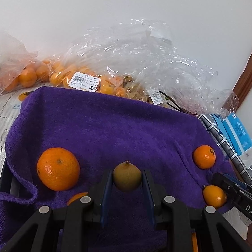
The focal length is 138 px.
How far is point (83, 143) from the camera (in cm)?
16.8
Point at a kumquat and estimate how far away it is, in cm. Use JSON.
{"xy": [214, 196], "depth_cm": 15.3}
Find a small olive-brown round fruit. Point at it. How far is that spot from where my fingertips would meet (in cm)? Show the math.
Where the fingertips would meet: at (126, 174), depth ~ 13.1 cm
Small olive-brown round fruit: at (127, 180), depth ~ 10.6 cm
Forward = object depth - fingertip depth = 10.6 - 13.1 = -2.5 cm
Right of the fingertips ~ 0.1 cm
Down from the fingertips ~ -0.1 cm
Total distance = sqrt(forward**2 + right**2 + down**2) = sqrt((-2.5)**2 + 0.1**2 + (-0.1)**2) = 2.5 cm
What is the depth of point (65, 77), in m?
0.236
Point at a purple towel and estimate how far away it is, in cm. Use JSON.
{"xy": [107, 129], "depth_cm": 20.2}
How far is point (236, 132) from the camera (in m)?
0.305
